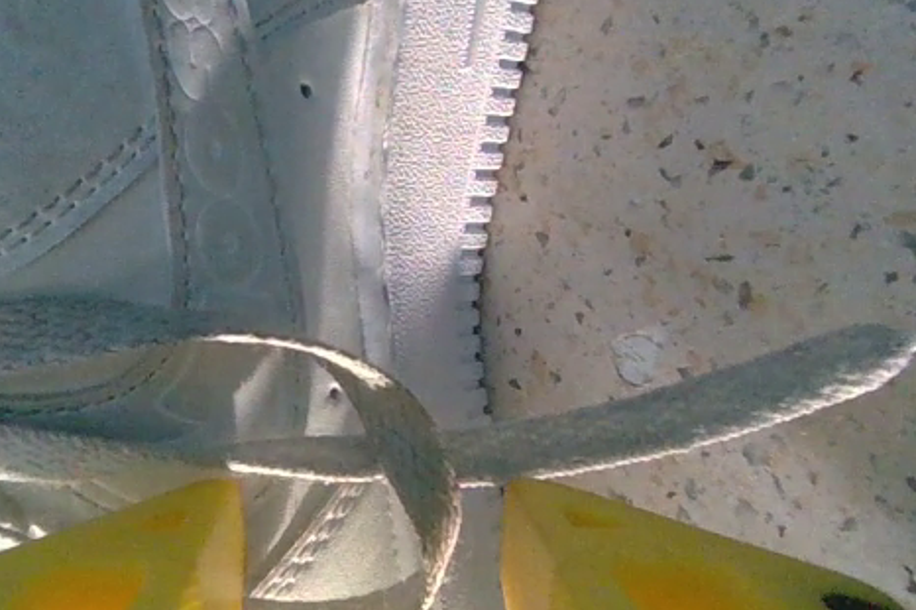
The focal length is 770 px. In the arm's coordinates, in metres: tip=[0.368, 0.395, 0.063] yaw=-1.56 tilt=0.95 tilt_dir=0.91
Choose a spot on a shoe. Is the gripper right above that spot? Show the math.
Shoe: at (132, 144)
Where the gripper would land: (397, 511)
Offset right in the picture ≈ -0.010 m
Offset up in the picture ≈ 0.044 m
Picture right, in the arm's axes = (cos(yaw), sin(yaw)) = (cos(-1.56), sin(-1.56)) = (0.011, -1.000)
Picture up, in the arm's axes = (-sin(yaw), cos(yaw)) = (1.000, 0.011)
Move = offset right × picture right + offset up × picture up = -0.010 × (0.011, -1.000) + 0.044 × (1.000, 0.011) = (0.044, 0.010) m
New position = tip + move = (0.368, 0.395) + (0.044, 0.010) = (0.412, 0.405) m
Length of the move = √(0.044² + 0.010²) = 0.045 m
Lined up (within 0.02 m)? 0.045 ≥ 0.02, so no
